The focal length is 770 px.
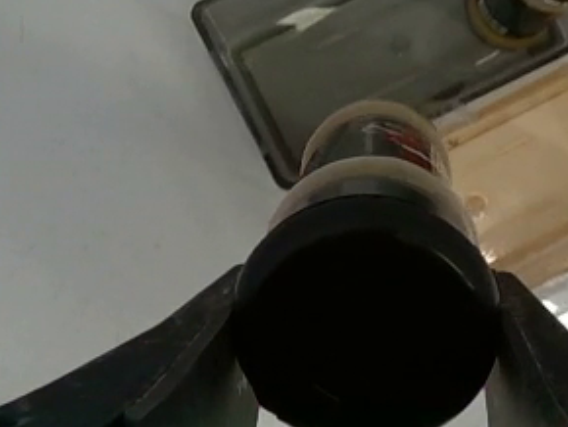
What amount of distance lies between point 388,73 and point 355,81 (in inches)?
0.64

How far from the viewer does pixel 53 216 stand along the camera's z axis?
36.6 cm

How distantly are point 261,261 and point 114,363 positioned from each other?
28 millimetres

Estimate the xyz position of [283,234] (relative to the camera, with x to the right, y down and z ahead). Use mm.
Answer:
(0, 3, 118)

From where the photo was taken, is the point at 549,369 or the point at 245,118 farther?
the point at 245,118

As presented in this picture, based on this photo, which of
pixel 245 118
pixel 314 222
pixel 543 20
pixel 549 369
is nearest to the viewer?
pixel 549 369

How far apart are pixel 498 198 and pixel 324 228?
26.4 centimetres

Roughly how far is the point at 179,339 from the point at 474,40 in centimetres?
28.8

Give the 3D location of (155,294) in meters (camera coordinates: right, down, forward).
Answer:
(-0.057, 0.037, 0.365)

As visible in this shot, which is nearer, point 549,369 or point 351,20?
point 549,369

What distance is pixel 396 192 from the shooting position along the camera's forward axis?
128 millimetres

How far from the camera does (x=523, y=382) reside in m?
0.093

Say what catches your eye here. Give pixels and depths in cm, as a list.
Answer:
- compartment bin (281, 44): 36.1 cm
- black-capped dark jar (371, 335): 11.4 cm

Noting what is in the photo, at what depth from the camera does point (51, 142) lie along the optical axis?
0.365 metres

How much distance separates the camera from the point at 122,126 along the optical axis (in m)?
0.364

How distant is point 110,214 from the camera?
14.37 inches

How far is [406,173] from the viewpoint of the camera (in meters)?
0.140

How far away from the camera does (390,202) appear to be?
116 millimetres
